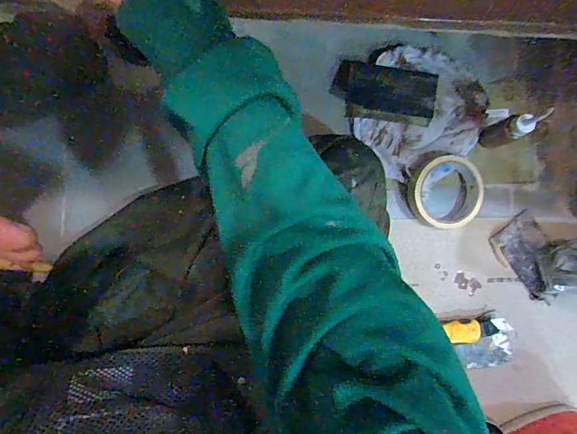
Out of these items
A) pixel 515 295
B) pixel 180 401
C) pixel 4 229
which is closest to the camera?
pixel 4 229

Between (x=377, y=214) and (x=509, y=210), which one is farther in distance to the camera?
(x=509, y=210)

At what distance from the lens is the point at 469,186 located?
0.54 metres

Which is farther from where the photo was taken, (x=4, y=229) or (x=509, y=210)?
(x=509, y=210)

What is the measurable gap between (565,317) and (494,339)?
0.504 feet

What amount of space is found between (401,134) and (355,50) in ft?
0.42

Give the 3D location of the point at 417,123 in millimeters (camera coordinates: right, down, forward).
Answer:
(172, -124, 540)

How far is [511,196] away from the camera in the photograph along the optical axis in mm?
573

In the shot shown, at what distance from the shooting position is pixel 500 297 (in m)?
0.56

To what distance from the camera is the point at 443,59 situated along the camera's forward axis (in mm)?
547

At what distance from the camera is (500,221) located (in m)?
0.57

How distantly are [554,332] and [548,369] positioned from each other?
2.55 inches

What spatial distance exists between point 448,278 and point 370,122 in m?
0.24

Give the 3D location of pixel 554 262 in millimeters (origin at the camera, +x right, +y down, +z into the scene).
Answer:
(355, 61, 544)

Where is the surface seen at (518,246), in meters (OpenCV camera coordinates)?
(0.321, 0.041, 0.567)

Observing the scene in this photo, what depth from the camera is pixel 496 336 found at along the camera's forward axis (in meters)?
0.56

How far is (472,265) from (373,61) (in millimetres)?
313

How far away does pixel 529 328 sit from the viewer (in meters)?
0.66

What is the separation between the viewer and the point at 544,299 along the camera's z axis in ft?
1.88

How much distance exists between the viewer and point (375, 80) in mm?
544

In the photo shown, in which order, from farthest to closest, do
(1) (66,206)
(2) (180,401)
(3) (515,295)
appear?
(3) (515,295)
(1) (66,206)
(2) (180,401)

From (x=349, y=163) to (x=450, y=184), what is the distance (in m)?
0.20

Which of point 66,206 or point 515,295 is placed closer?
point 66,206
